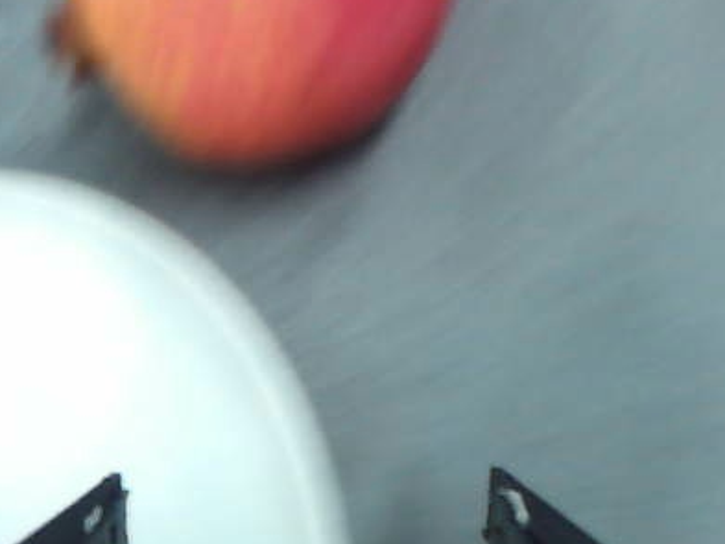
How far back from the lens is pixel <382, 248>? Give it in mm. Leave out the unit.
195

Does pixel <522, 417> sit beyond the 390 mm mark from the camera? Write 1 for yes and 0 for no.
0

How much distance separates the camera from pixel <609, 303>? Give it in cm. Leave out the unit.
18.3

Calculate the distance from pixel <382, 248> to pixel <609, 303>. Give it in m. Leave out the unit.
0.051

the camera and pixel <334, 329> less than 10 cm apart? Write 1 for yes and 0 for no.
0

